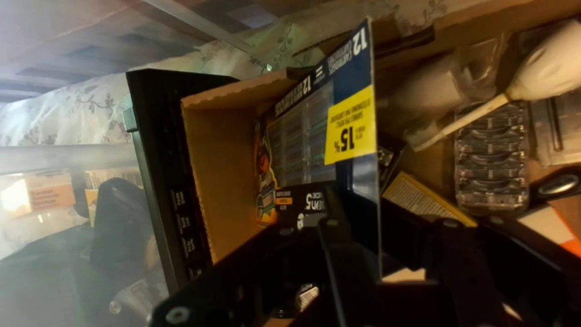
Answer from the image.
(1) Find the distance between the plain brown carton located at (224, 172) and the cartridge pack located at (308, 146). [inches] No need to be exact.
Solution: approx 5 inches
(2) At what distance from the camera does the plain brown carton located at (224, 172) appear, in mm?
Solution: The plain brown carton located at (224, 172) sits about 292 millimeters away.
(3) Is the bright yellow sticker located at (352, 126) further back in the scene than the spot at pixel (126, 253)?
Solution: No
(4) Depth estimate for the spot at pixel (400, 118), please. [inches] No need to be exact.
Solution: Close to 10 inches.
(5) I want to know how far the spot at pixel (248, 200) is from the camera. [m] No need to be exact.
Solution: 0.31 meters or so.
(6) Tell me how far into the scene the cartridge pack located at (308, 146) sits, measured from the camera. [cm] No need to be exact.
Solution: 19 centimeters.
